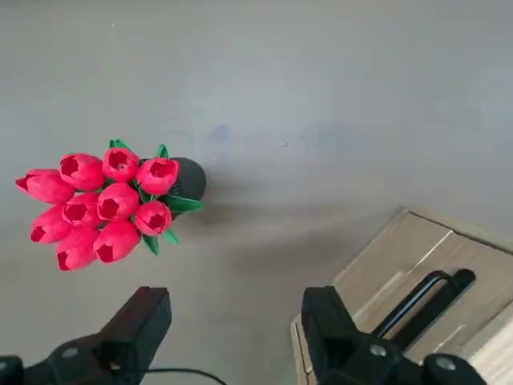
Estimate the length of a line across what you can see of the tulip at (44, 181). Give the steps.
Real size ≈ 2.8 cm
Edges: (44, 169), (44, 201)
Size in pixels = 201 - 169 = 32 px
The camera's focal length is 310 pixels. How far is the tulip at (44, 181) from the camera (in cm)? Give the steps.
Depth = focal length · real size / size in pixels = 310 · 2.8 / 32 = 27.1 cm
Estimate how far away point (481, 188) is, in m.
0.59
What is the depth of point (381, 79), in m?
0.57
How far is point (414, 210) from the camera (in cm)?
56.4
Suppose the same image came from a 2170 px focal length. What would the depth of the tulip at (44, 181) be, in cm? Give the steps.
Depth = focal length · real size / size in pixels = 2170 · 2.8 / 32 = 189.9 cm
